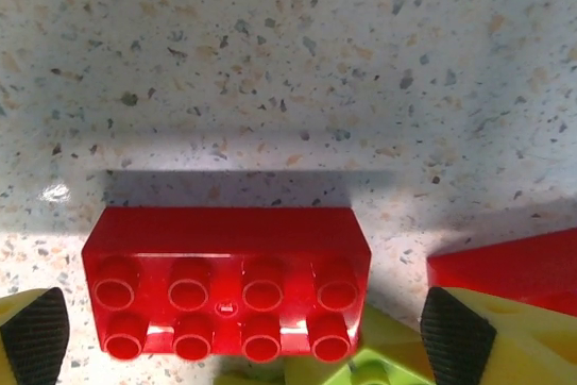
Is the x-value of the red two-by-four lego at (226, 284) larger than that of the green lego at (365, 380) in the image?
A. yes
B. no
B

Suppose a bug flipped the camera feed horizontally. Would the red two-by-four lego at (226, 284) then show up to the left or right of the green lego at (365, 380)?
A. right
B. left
A

